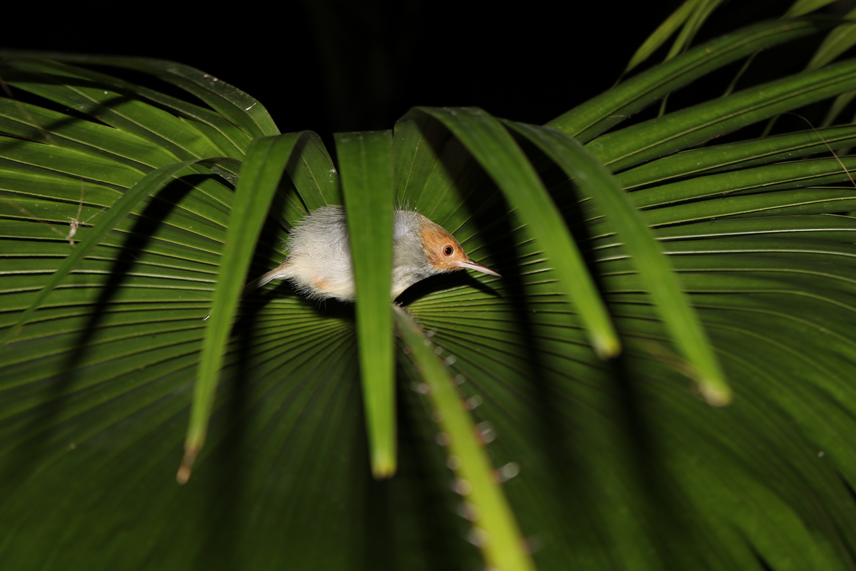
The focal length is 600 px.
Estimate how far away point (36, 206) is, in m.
0.188
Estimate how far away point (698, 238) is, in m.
0.196
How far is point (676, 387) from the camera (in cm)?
17.9
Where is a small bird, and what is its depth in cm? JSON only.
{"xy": [335, 265], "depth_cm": 21.4}
